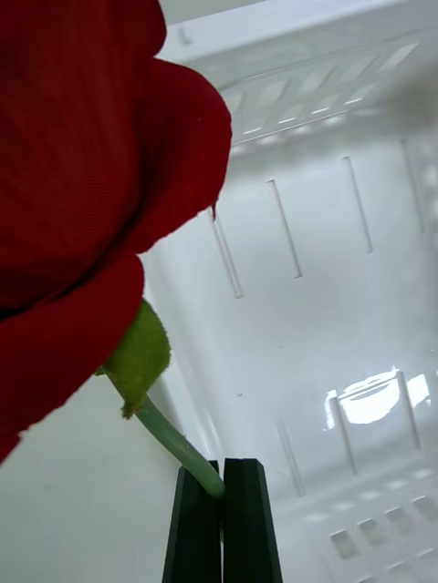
**Of pixel (317, 41) and pixel (388, 249), is the latter farther from the camera?
A. Yes
B. No**
A.

**Pixel (419, 467) to pixel (371, 497), how far?
A. 84 mm
B. 48 mm
C. 28 mm
D. 147 mm**
B.

**Can you tell how far pixel (255, 199) is from the camera?
A. 1110 mm
B. 532 mm
C. 255 mm
D. 2315 mm**
C.

**distance from camera to pixel (371, 497)?
A. 1142 mm
B. 154 mm
C. 300 mm
D. 586 mm**
C.

